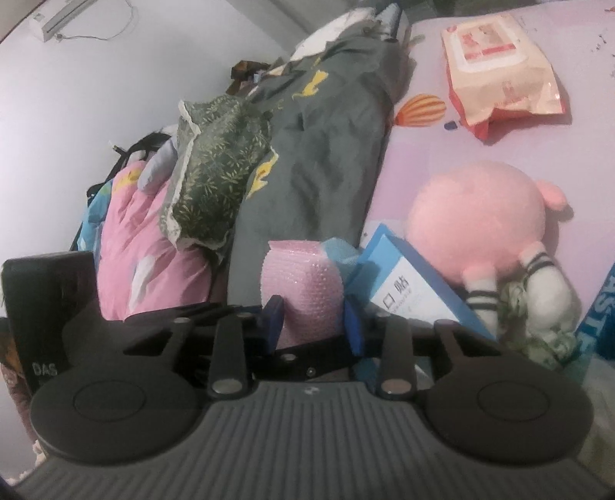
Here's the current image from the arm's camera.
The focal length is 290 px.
How far does the camera sit from the pink plush toy? Answer N/A if you can't see it.
Answer:
Approx. 5.7 in
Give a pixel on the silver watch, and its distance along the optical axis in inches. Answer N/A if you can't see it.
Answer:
N/A
Where in the image do you see the blue box, and how far from the camera (in inches)? Answer N/A if you can't see it.
Answer:
column 404, row 285, 5.7 in
Give a pixel on a grey garment, and its distance along the optical axis in inches. Answer N/A if you can't see it.
Answer:
column 319, row 154, 12.0 in
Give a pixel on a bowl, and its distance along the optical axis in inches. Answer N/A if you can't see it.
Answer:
N/A
